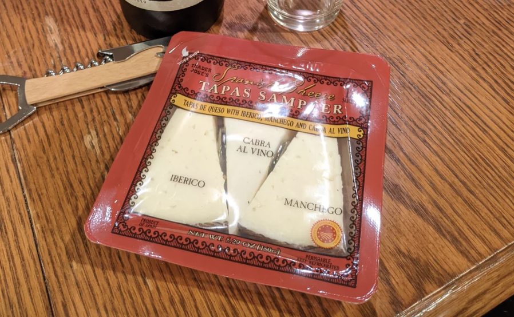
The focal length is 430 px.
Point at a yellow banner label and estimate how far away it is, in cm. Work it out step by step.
Location: (267, 118)
Opposite edges: (171, 100), (362, 135)
Size in the image = √((362 - 171)² + (135 - 100)²) = 194 px
Actual size ≈ 12.9 cm
Distance from the camera = focal length × actual size / size in the image = 430 × 12.9 / 194 = 28.6 cm
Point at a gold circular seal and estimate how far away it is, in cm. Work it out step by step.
Location: (326, 234)
Opposite edges: (311, 230), (340, 238)
Size in the image = √((340 - 311)² + (238 - 230)²) = 30 px
Actual size ≈ 1.8 cm
Distance from the camera = focal length × actual size / size in the image = 430 × 1.8 / 30 = 25.8 cm
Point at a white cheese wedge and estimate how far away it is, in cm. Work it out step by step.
Location: (184, 174)
Opposite edges: (178, 222), (193, 113)
Size in the image = √((193 - 178)² + (222 - 113)²) = 110 px
Actual size ≈ 6.8 cm
Distance from the camera = focal length × actual size / size in the image = 430 × 6.8 / 110 = 26.6 cm
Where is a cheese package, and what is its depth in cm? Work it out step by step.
Location: (254, 167)
Opposite edges: (110, 169), (380, 165)
Size in the image = √((380 - 110)² + (169 - 165)²) = 270 px
Actual size ≈ 16.8 cm
Distance from the camera = focal length × actual size / size in the image = 430 × 16.8 / 270 = 26.8 cm
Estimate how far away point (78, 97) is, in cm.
30.9
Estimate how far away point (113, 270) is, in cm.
25.1
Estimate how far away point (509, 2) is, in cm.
34.7
